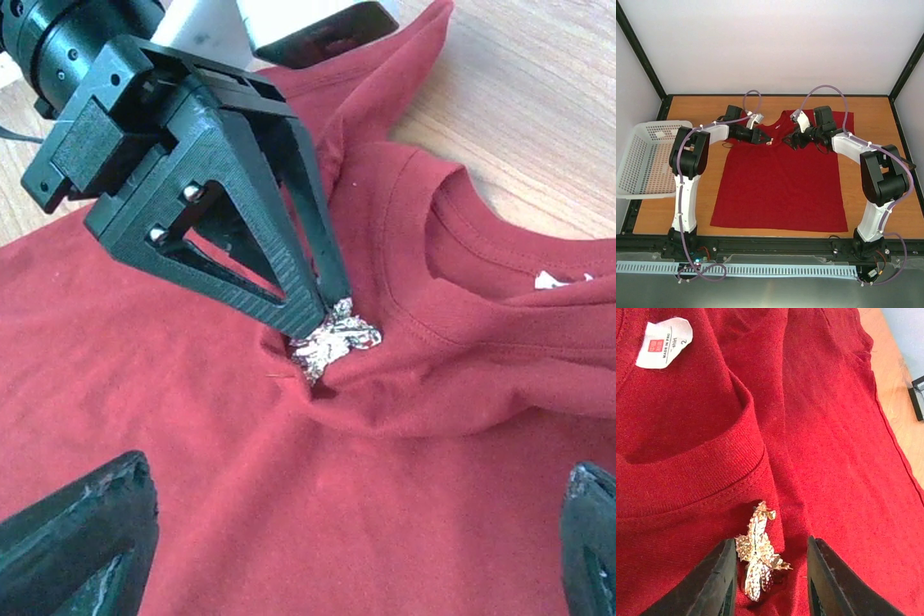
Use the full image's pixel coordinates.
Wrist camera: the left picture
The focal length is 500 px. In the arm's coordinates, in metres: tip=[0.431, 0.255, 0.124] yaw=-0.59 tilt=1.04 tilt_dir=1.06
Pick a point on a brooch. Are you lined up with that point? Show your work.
Brooch: pixel (334, 340)
Spot straight below the gripper: (400, 543)
Error right in the picture ≈ -0.021 m
Error up in the picture ≈ 0.073 m
Picture right, in the arm's axes = (cos(yaw), sin(yaw)) = (cos(-0.59), sin(-0.59)) = (0.831, -0.556)
Picture up, in the arm's axes = (-sin(yaw), cos(yaw)) = (0.556, 0.831)
Move = error right × picture right + error up × picture up = -0.021 × (0.831, -0.556) + 0.073 × (0.556, 0.831) = (0.023, 0.072) m
Target = tip + move = (0.431, 0.255) + (0.023, 0.072) = (0.454, 0.327) m
Length of the move = √(0.023² + 0.072²) = 0.076 m
Lined up (within 0.02 m)? 0.076 ≥ 0.02, so no
